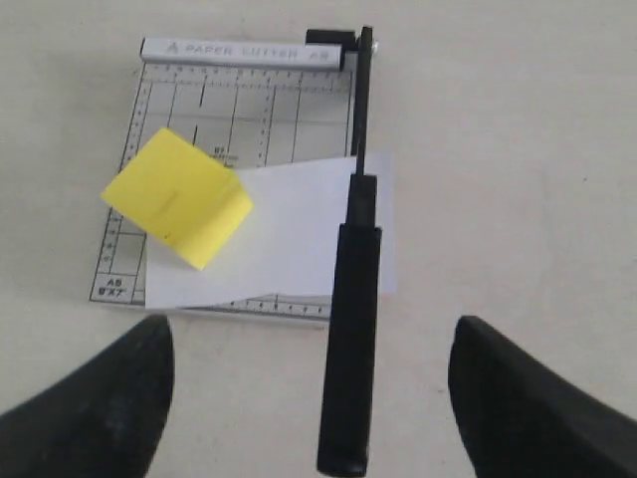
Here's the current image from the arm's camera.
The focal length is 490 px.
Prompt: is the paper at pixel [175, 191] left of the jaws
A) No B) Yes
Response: B)

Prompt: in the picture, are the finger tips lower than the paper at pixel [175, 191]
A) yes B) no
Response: A)

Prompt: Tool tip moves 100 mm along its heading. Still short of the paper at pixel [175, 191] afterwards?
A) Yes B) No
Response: A)

